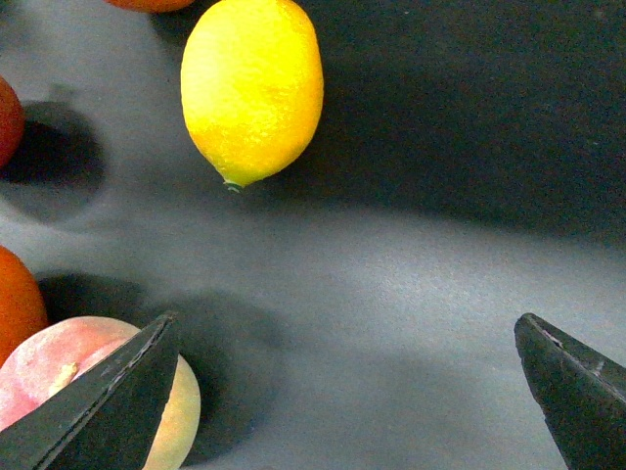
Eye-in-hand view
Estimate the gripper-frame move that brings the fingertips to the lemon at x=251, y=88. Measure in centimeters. In the tool frame, the offset from the fingertips to the lemon at x=251, y=88 is 3.3 centimeters left, 4.4 centimeters up and 8.9 centimeters forward.
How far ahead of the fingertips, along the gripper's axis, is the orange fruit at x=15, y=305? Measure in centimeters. Approximately 6.5 centimeters.
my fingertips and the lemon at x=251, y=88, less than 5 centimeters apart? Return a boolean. False
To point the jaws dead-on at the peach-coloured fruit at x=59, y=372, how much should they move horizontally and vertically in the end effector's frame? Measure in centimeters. The gripper should go 10.4 centimeters left and 4.6 centimeters down.
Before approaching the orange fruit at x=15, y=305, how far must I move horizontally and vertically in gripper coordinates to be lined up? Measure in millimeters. To line the gripper up with the orange fruit at x=15, y=305 in its own frame, it should move 148 millimeters left and 47 millimeters down.
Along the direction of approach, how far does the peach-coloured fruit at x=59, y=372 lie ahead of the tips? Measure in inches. 1.0 inches forward.
